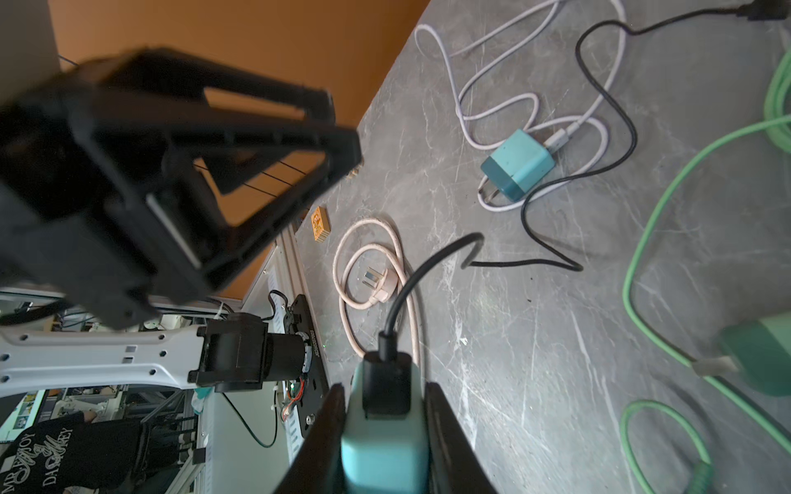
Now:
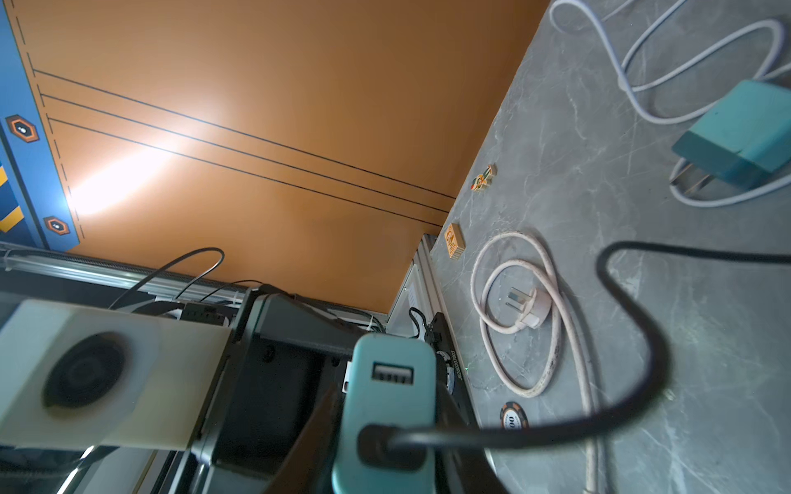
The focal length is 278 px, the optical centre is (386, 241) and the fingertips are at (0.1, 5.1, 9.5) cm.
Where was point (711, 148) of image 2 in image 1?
[499, 171]
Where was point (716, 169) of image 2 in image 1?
[501, 186]
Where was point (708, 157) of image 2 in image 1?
[497, 177]
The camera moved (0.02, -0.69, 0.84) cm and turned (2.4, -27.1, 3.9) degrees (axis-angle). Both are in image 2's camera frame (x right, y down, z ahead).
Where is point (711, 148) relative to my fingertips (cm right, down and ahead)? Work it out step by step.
In image 1: (499, 171)
Lens distortion: small, but non-square pixels can throw off triangulation
Depth by eye ≈ 16.6 cm
Right of the camera ≈ 19.5 cm
Down from the camera ≈ -5.1 cm
From the fingertips = (right, down, depth) - fingertips = (19.5, -5.1, 16.6) - (0.1, 5.1, 9.5) = (19.4, -10.2, 7.1) cm
Between the fingers? no
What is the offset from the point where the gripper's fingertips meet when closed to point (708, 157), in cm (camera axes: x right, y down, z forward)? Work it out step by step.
In image 1: (497, 177)
Lens distortion: small, but non-square pixels can throw off triangulation
Depth by eye ≈ 16.6 cm
Right of the camera ≈ 19.3 cm
Down from the camera ≈ -4.7 cm
From the fingertips = (right, down, depth) - fingertips = (19.3, -4.7, 16.6) - (0.1, 5.1, 9.5) = (19.2, -9.8, 7.1) cm
Between the fingers? no
